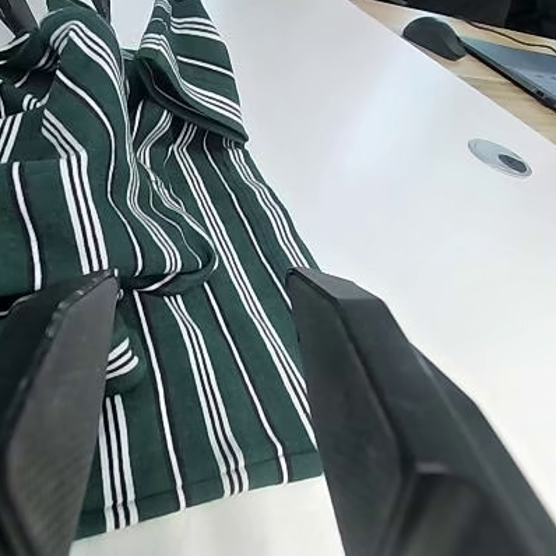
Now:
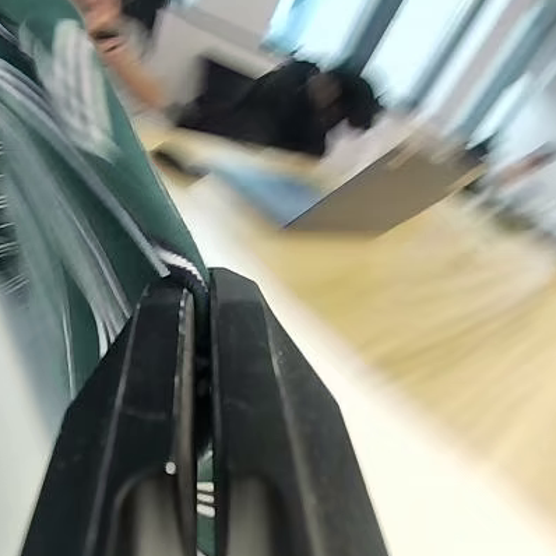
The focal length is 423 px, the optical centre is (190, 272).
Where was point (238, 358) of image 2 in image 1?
on the gripper
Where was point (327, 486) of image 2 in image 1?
on the gripper
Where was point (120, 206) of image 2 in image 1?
moved
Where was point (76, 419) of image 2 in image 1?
on the gripper
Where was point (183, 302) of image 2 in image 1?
on the gripper
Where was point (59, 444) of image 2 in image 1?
on the gripper
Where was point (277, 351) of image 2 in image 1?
on the gripper
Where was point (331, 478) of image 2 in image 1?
on the gripper
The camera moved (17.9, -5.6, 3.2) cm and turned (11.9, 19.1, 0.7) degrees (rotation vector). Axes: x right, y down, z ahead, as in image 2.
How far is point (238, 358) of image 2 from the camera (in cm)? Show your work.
In image 1: it moves with the camera, so can't triangulate
Depth by eye ≈ 6.6 cm
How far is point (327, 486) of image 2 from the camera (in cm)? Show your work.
In image 1: it moves with the camera, so can't triangulate
Depth by eye ≈ 5.4 cm
